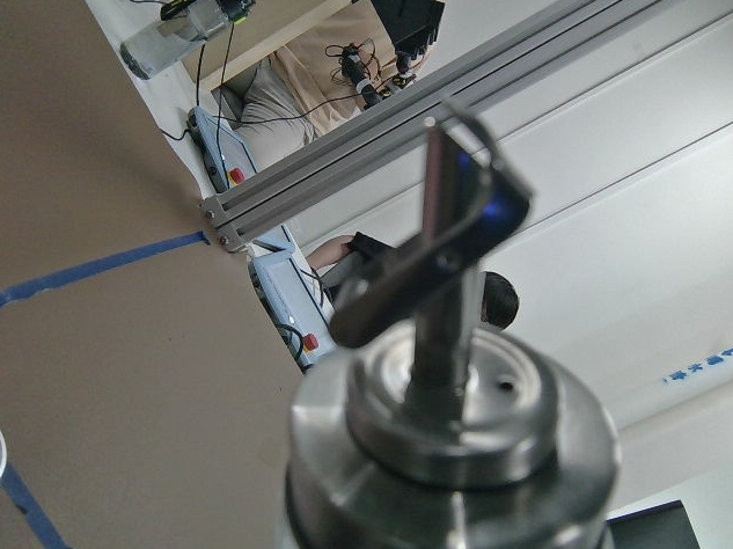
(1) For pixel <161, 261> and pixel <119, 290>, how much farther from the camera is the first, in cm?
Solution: The gap is 7.5 centimeters.
